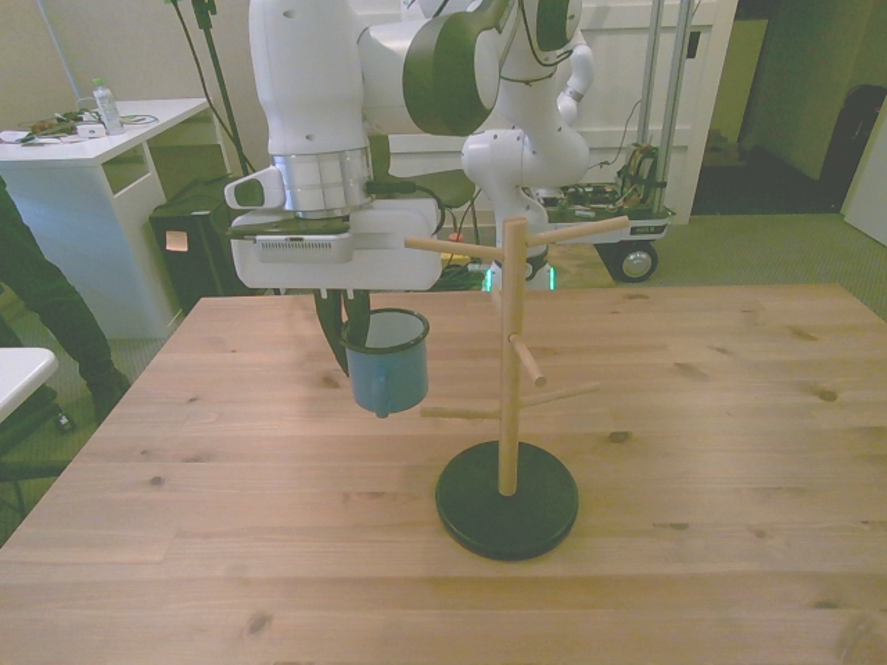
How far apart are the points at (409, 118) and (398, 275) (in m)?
0.14
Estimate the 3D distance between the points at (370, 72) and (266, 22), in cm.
9.5
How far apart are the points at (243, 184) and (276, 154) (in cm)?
4.6
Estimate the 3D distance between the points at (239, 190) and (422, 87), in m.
0.18
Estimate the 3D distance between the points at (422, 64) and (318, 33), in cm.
8.5
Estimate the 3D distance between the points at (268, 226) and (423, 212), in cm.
14.7
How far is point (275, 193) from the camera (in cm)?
45.9
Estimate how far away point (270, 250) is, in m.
0.51
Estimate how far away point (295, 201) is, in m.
0.45
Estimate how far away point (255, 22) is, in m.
0.41
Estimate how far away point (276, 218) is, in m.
0.48
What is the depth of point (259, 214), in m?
0.48
